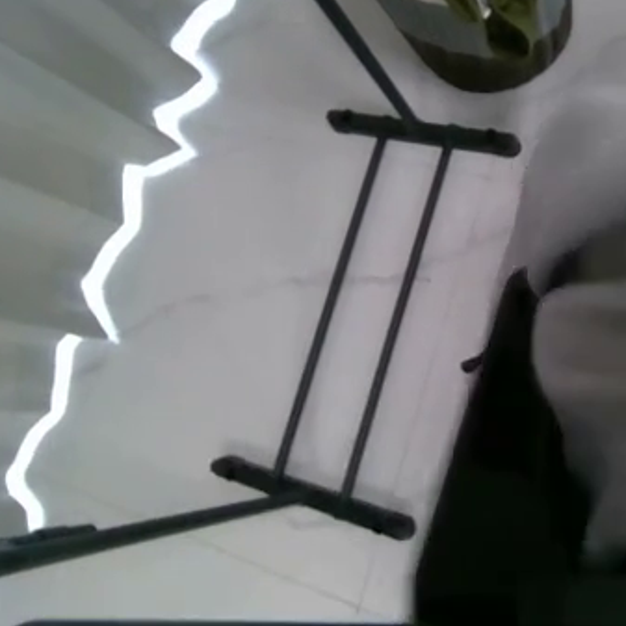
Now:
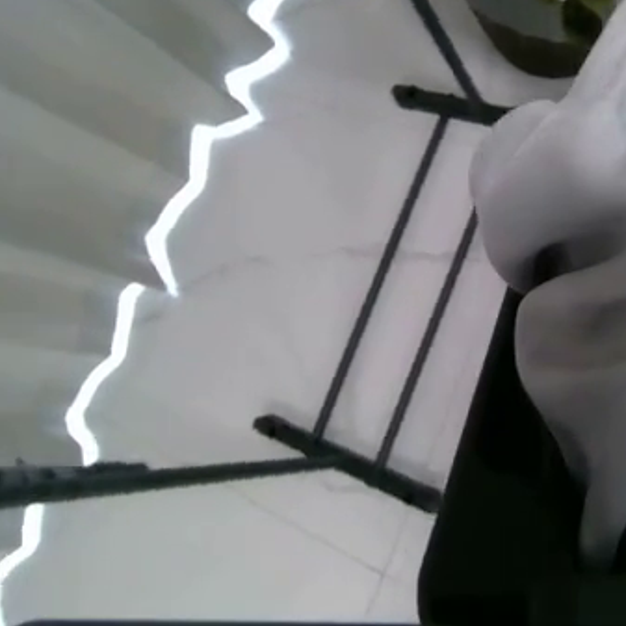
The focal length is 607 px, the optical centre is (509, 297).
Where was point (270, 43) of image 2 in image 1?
[197, 76]
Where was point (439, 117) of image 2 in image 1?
[376, 139]
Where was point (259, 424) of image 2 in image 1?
[217, 467]
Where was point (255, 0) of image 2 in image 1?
[177, 34]
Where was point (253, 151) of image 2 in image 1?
[188, 187]
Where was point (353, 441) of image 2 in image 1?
[316, 474]
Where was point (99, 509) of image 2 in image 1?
[51, 574]
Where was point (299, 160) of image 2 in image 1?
[237, 193]
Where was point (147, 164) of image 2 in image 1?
[79, 211]
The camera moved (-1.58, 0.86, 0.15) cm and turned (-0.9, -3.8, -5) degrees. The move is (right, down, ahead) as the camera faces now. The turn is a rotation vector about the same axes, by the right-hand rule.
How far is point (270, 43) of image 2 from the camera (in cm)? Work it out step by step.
Same point in image 1: (197, 76)
Lens distortion: small
With the camera's turn undone = (197, 76) rotated by (0.9, 3.8, 5) degrees = (265, 48)
Parallax in x = 265 - 270 = -5 px, too small to triangulate
Depth by eye ~ 135.0 cm
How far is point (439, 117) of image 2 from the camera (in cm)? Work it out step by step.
Same point in image 1: (376, 139)
Lens distortion: small
With the camera's turn undone = (376, 139) rotated by (0.9, 3.8, 5) degrees = (432, 121)
Parallax in x = 432 - 439 = -7 px, too small to triangulate
Depth by eye ~ 123.1 cm
